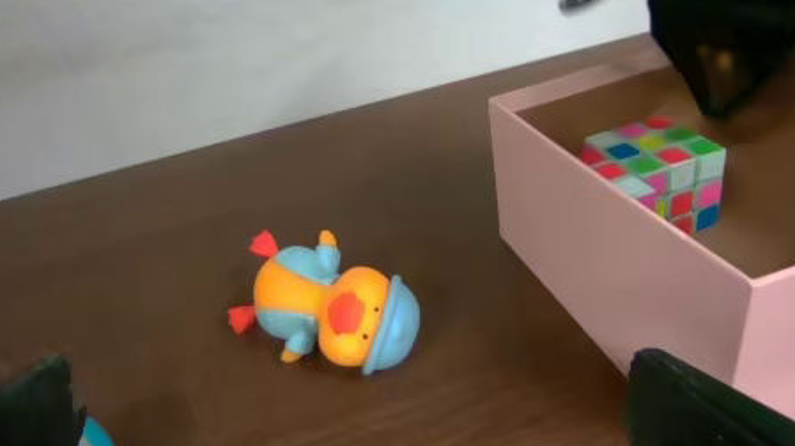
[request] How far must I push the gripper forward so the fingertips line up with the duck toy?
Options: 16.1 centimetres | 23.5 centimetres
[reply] 16.1 centimetres
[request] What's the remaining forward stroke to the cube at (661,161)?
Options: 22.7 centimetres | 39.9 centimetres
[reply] 22.7 centimetres
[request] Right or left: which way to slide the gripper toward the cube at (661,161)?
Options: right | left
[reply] right
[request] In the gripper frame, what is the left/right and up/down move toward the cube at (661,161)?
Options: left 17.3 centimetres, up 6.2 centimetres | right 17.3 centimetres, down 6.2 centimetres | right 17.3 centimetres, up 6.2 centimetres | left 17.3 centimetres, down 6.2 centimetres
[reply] right 17.3 centimetres, down 6.2 centimetres
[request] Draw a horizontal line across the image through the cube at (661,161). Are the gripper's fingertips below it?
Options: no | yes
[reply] yes
